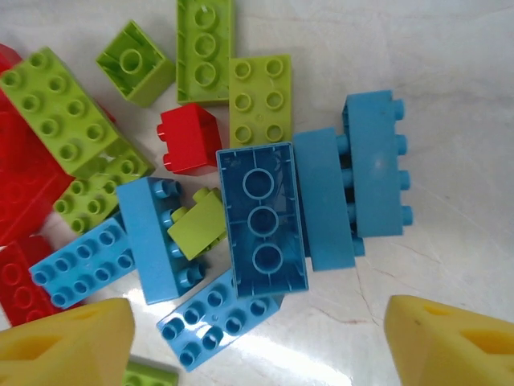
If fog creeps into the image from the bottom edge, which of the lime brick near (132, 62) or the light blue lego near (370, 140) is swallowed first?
The light blue lego
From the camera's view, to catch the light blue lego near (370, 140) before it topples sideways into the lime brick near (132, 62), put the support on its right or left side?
Left
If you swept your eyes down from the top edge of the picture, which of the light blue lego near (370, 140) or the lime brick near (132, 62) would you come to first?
The lime brick
